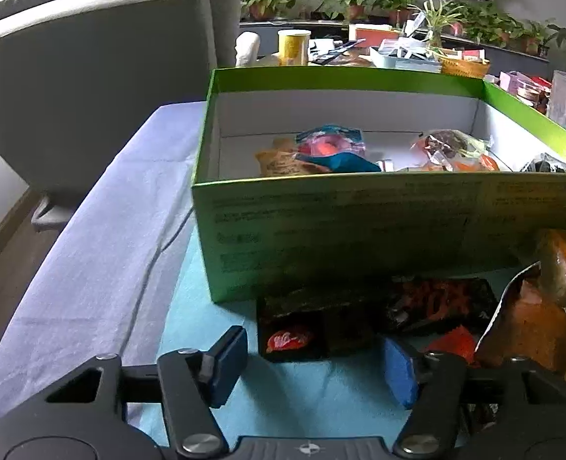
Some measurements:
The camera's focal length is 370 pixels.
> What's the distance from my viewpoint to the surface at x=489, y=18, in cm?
200.2 centimetres from the camera.
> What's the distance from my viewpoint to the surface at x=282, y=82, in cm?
31.2 centimetres from the camera.
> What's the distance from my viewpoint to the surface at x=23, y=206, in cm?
112.0 centimetres from the camera.
